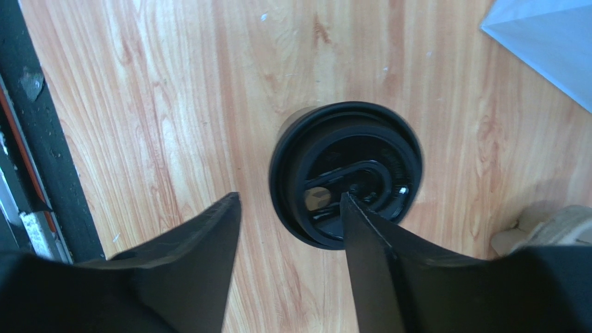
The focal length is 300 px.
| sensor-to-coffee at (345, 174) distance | 0.15 m |
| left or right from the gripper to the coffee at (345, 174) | Right |
